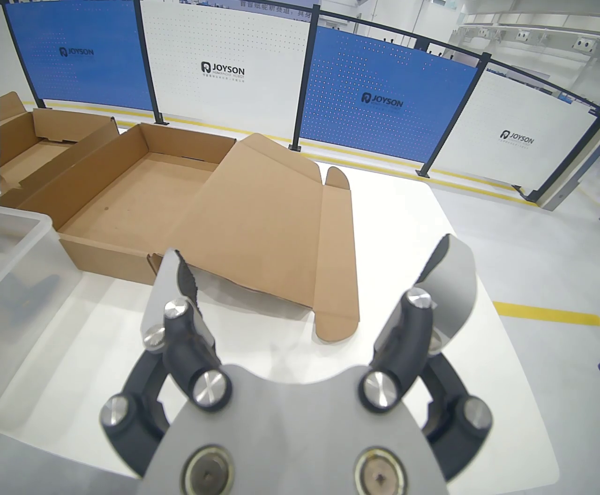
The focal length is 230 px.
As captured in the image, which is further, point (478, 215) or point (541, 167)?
point (541, 167)

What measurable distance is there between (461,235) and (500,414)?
1.963 metres

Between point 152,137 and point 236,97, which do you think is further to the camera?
point 236,97

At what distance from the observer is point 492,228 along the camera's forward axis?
1.997m

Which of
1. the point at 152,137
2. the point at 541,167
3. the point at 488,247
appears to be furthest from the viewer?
the point at 541,167

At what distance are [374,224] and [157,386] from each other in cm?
43.4

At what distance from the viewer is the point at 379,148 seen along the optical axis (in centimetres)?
243.4

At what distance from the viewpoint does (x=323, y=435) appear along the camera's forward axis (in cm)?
5.0

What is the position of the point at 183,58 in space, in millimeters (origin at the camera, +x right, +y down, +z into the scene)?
(-1063, -1646, 1953)

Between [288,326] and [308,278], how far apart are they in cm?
7.4

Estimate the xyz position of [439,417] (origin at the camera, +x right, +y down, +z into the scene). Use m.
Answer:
(0.045, 0.057, 0.067)

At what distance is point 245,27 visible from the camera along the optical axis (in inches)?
69.80

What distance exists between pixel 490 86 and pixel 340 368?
276.8cm

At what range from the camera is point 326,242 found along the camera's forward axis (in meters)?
0.389

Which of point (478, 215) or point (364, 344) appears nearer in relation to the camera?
point (364, 344)

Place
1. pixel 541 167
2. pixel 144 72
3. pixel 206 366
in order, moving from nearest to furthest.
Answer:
pixel 206 366 < pixel 144 72 < pixel 541 167

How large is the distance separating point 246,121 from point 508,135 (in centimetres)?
270.6

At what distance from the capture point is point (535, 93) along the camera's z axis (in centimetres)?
184.1

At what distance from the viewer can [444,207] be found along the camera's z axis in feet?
6.884

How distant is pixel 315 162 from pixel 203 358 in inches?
20.05

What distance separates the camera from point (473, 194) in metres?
2.377

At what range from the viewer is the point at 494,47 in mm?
2221

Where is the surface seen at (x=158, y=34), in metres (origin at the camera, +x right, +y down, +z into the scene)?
(-1.239, -1.790, 1.826)
